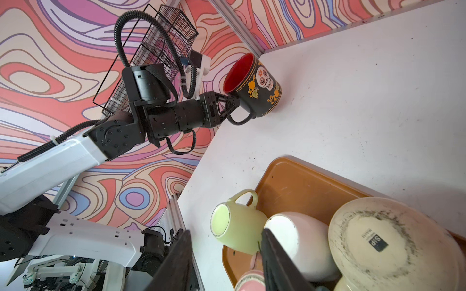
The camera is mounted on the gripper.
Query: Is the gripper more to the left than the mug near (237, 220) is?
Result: Yes
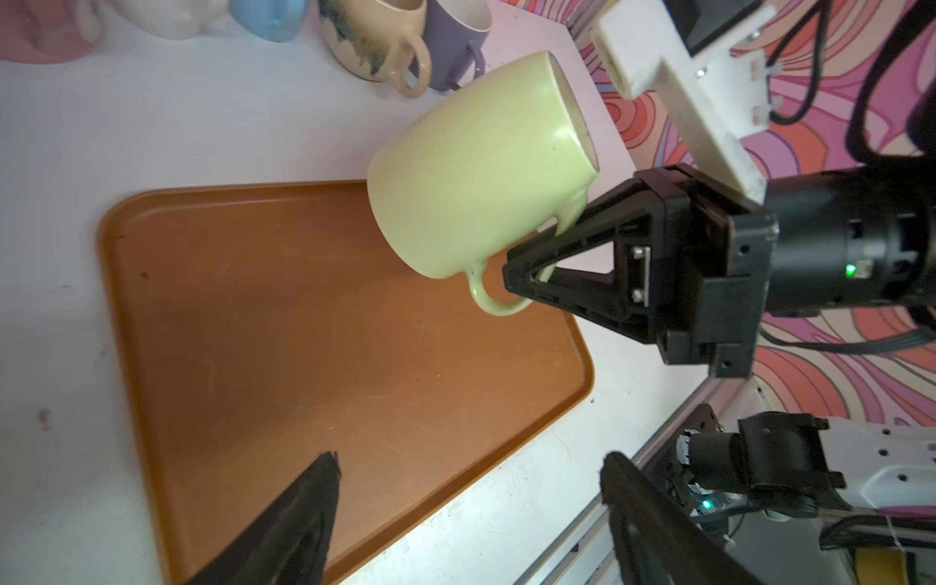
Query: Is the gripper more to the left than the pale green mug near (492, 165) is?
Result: Yes
